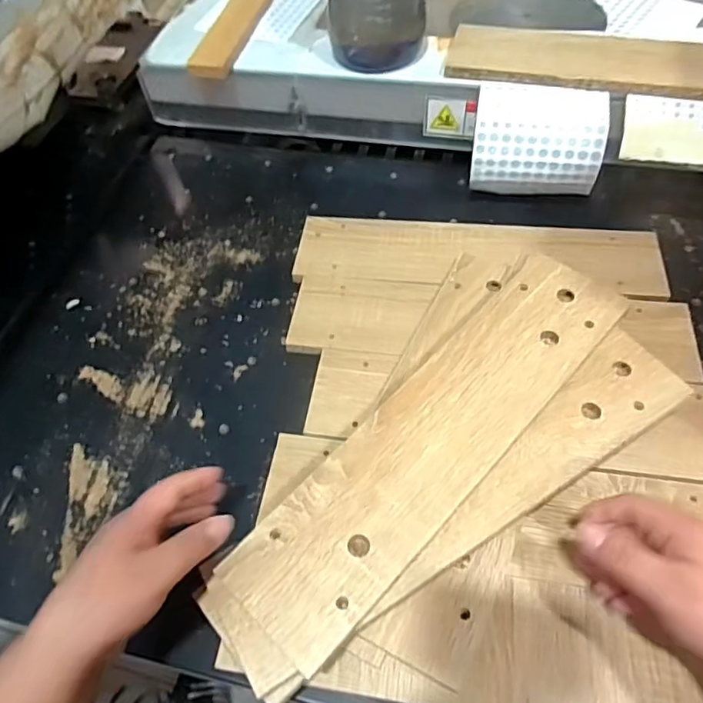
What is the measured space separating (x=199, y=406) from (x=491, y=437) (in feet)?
0.876

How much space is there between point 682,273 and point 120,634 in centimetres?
58.2

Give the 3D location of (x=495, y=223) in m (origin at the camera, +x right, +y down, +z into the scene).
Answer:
(0.161, -0.143, 0.635)

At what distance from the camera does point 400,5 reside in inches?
23.00

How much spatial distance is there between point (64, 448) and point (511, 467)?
1.246 ft

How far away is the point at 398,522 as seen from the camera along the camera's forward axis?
0.378 m

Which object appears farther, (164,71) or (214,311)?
(164,71)

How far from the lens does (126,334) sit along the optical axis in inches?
22.68

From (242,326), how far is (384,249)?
0.171 m

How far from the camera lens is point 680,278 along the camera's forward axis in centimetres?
57.2

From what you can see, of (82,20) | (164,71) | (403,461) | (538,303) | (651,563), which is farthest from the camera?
(164,71)

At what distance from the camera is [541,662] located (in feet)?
1.245

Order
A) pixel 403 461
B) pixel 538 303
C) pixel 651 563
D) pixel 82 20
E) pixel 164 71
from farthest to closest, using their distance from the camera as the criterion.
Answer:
pixel 164 71
pixel 82 20
pixel 538 303
pixel 403 461
pixel 651 563

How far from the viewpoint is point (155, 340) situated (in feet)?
1.869

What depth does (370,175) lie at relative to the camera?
0.698 meters

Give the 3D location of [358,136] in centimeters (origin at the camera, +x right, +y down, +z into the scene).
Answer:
(0.8, -26.5, 70.1)

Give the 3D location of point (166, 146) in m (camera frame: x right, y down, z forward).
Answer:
(-0.251, -0.278, 0.771)

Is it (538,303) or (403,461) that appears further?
(538,303)

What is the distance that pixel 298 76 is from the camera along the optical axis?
0.649 m

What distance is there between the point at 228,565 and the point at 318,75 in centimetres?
53.3

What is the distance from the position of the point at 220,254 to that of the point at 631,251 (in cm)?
43.6

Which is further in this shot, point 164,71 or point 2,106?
point 164,71

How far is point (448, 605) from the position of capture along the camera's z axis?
1.248 ft
